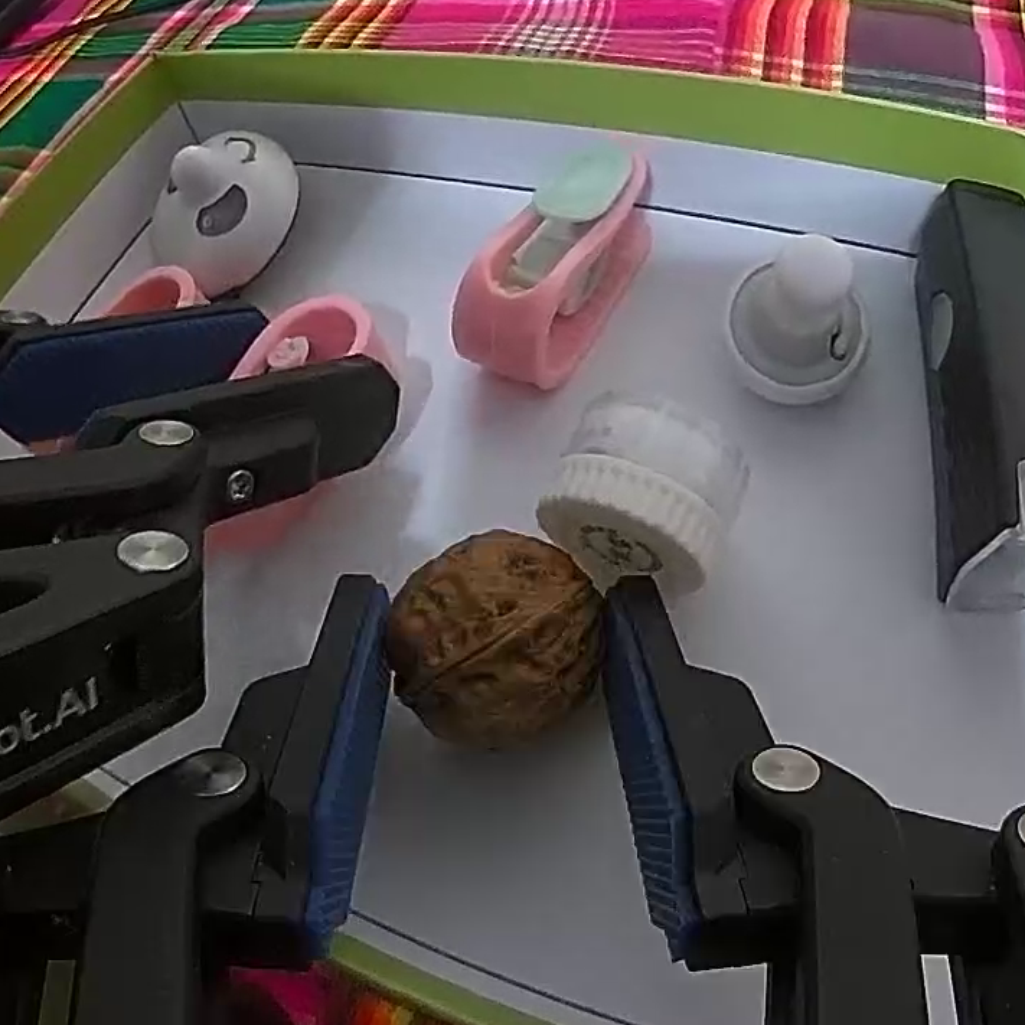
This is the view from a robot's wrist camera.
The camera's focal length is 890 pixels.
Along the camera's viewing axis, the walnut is 4 inches out.
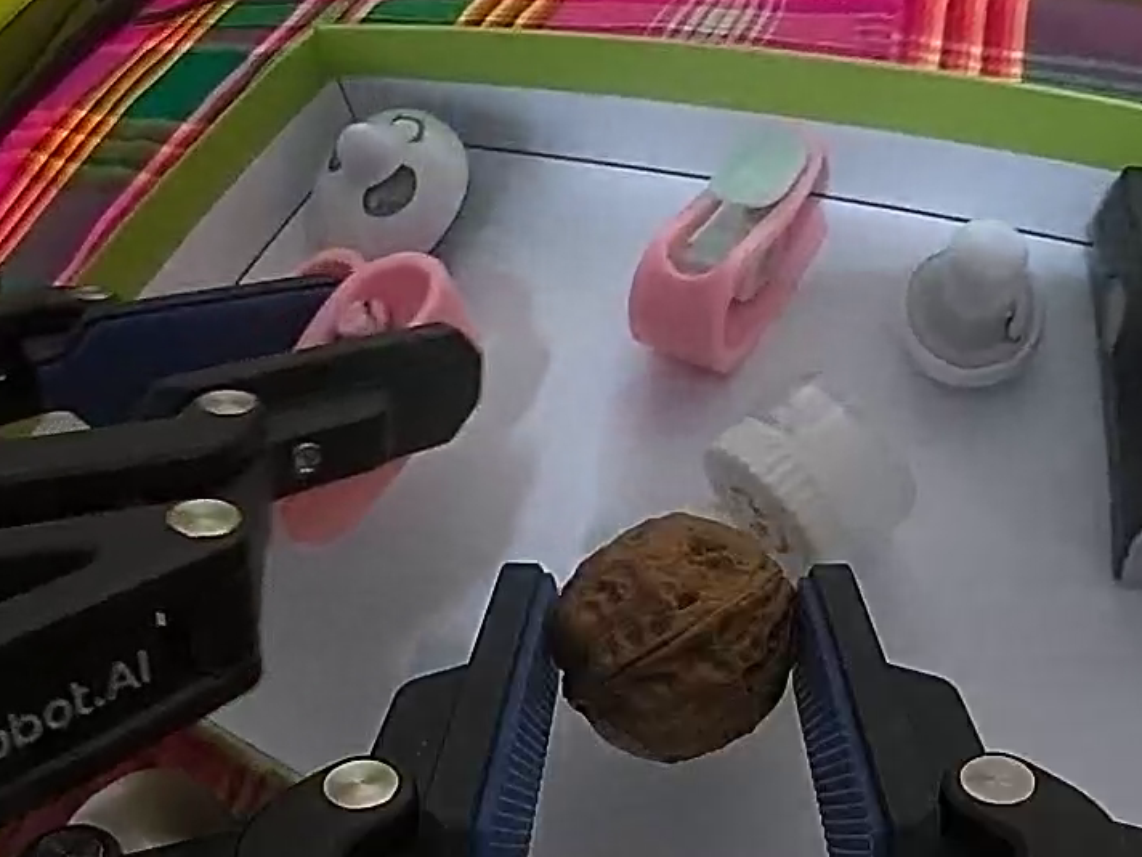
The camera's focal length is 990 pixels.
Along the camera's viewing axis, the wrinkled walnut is 4 inches out.
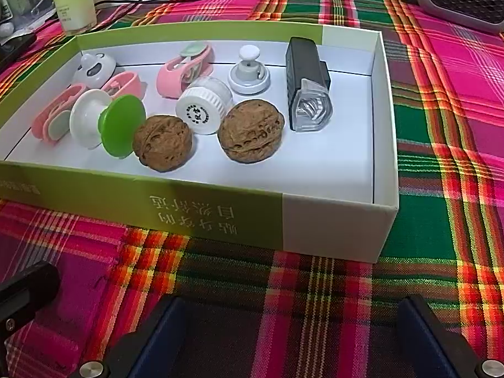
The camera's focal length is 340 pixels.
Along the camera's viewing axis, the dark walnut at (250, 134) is 6 inches out.
